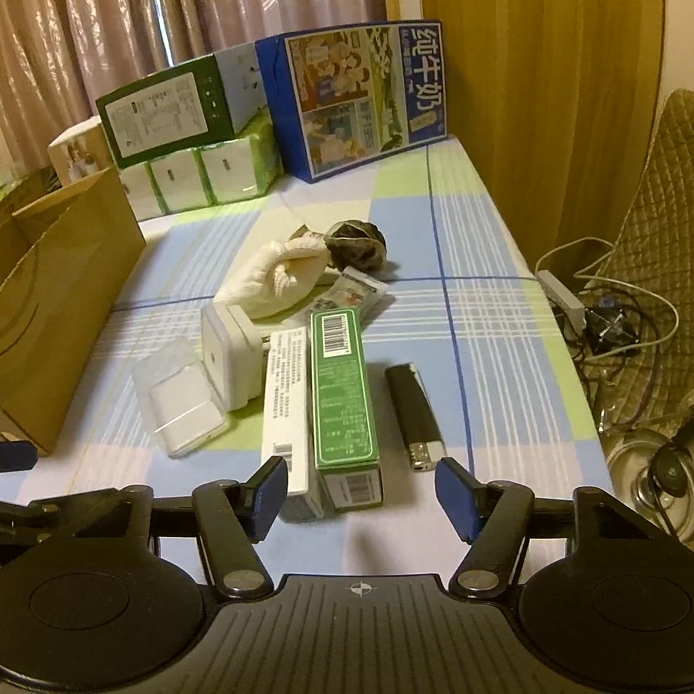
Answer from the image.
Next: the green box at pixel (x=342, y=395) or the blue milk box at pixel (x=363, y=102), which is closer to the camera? The green box is nearer.
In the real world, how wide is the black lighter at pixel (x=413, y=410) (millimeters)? That'd be about 24 mm.
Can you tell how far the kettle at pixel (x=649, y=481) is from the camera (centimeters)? It's roughly 32.8 cm from the lens.
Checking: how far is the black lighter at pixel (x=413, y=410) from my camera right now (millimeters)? The depth is 258 mm.
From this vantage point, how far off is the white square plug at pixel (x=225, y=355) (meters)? About 0.252 m.
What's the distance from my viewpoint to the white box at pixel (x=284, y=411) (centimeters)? Depth: 23.0 cm.
